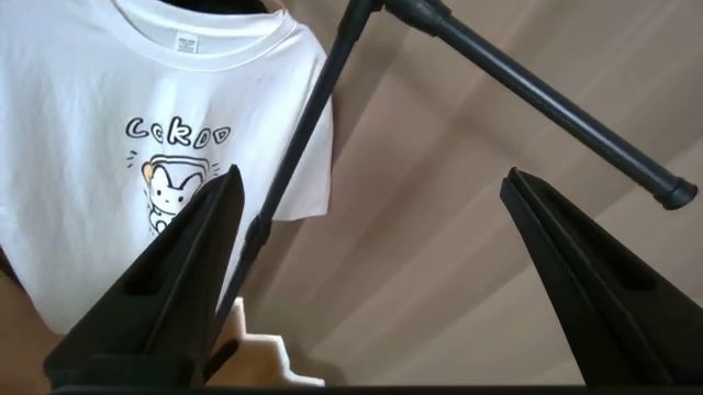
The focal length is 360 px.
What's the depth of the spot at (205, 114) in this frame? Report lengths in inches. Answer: Depth: 18.0 inches.
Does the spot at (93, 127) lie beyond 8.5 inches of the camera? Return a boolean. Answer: true
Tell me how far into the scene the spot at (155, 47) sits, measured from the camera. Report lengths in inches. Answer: Roughly 15.8 inches.
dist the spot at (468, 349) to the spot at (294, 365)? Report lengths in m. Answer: Approximately 0.666 metres.
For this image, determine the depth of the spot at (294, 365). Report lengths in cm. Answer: Around 120.2 centimetres.
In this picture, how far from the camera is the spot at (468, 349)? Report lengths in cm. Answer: The camera is 77.2 centimetres from the spot at (468, 349).
